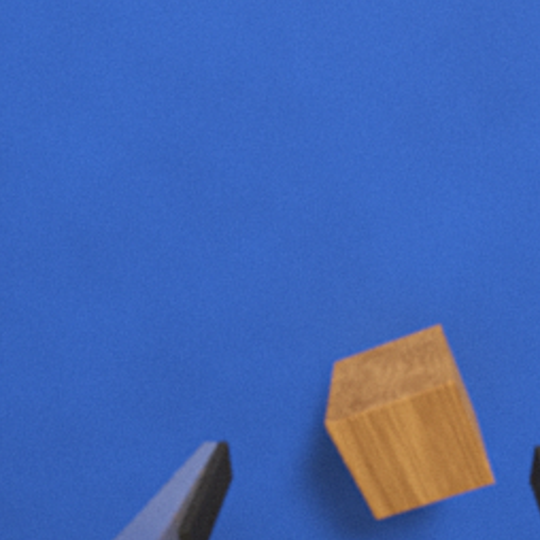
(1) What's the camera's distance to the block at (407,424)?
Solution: Depth: 16 centimetres.
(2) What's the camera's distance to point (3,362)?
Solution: Depth: 23 centimetres.
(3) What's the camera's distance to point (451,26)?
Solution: Depth: 17 centimetres.
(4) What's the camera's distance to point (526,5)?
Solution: Depth: 16 centimetres.
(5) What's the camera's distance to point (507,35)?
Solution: Depth: 16 centimetres.
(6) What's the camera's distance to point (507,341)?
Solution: Depth: 19 centimetres.
